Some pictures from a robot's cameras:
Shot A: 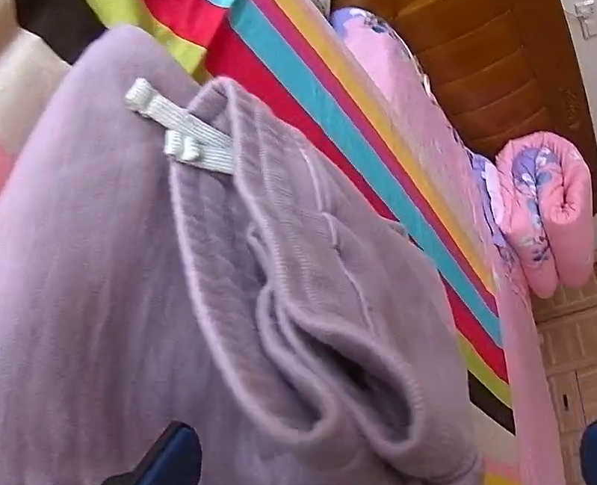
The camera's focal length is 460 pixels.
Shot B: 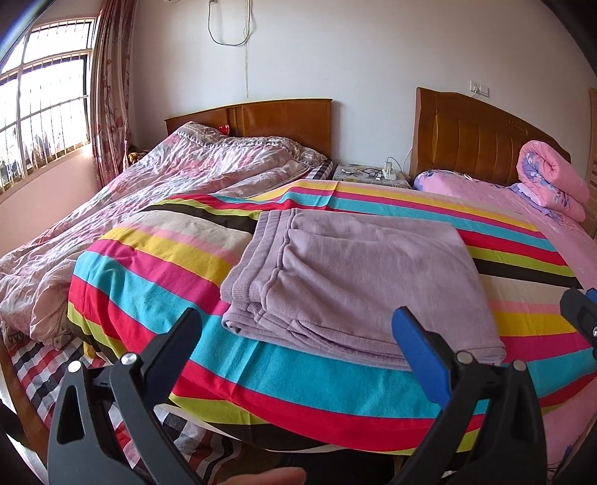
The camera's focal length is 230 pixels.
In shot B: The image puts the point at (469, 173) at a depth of 4.0 ft.
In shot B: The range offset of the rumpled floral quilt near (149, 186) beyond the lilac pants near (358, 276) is 3.0 ft.
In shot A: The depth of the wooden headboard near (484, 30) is 4.6 ft.
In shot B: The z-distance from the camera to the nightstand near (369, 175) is 4.5 ft.
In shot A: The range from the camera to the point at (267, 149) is 0.6 ft.
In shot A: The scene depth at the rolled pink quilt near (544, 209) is 5.0 ft.
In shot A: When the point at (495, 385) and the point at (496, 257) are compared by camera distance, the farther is the point at (496, 257).
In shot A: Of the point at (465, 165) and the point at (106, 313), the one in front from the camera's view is the point at (106, 313).
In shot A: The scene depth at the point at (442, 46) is 4.8 ft.
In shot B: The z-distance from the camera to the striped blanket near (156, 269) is 1.0 ft.
